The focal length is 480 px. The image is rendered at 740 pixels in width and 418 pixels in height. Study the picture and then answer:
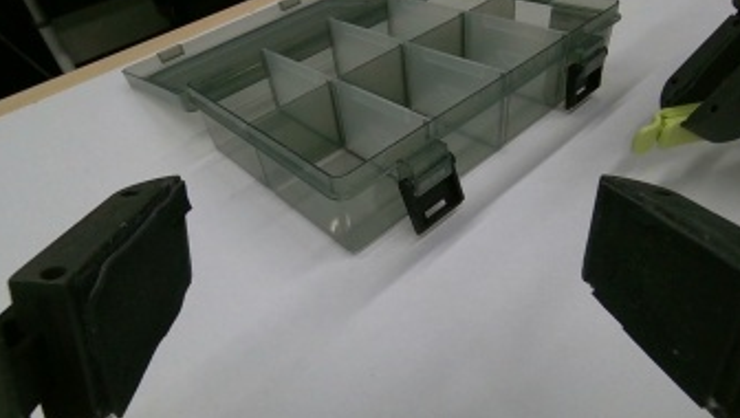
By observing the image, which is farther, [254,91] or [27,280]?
[254,91]

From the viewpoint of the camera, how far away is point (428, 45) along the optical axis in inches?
10.23

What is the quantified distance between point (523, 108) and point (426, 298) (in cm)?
11.4

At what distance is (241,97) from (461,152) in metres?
0.13

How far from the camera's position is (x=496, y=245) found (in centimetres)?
19.3

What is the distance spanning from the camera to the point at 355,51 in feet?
0.92

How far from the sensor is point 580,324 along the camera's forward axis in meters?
0.16

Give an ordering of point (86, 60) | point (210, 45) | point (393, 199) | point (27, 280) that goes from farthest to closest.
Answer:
point (86, 60) → point (210, 45) → point (393, 199) → point (27, 280)

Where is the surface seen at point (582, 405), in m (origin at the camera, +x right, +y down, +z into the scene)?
(0.062, 0.058, 0.143)

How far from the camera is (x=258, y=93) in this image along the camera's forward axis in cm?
27.7

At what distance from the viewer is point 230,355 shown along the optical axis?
0.17 m

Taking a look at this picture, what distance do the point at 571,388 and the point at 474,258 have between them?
59 mm

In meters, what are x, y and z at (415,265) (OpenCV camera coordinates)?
(0.018, 0.022, 0.191)

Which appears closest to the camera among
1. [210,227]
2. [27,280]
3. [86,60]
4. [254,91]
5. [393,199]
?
[27,280]

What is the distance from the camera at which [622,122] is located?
24.5cm

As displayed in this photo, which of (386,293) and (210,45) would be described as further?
(210,45)

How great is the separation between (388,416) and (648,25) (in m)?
0.31

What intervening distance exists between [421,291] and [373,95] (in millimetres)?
88

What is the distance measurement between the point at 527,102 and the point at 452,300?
0.374 ft

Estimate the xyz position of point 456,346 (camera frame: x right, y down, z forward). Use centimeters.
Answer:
(2.9, 4.6, 16.2)

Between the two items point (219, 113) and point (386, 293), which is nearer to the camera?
point (386, 293)

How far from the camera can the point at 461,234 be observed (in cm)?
20.0

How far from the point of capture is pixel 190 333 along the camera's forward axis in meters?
0.18
